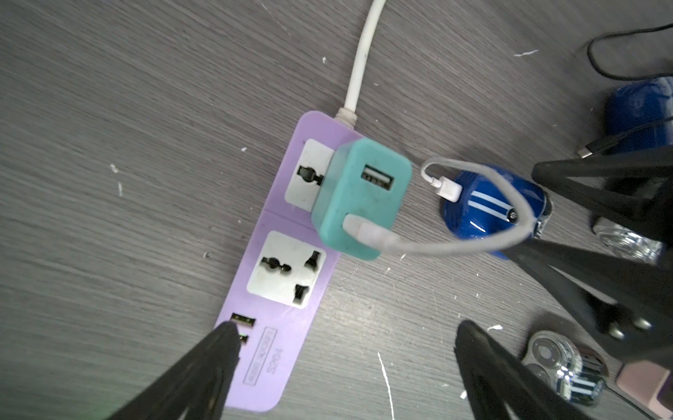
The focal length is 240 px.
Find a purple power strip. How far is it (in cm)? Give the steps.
Position in the image: (277, 336)
Edges: (246, 248), (328, 281)
Size in the image = sqrt((328 - 246)^2 + (281 - 248)^2) = 88 px
Real size: about 4.6 cm
Depth = focal length * real size / size in the image = 240 * 4.6 / 88 = 12.5 cm
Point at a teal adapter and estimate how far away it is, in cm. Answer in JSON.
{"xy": [368, 175], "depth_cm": 8.8}
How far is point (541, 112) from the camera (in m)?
0.192
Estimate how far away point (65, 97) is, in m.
0.119
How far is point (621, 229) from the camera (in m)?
0.194
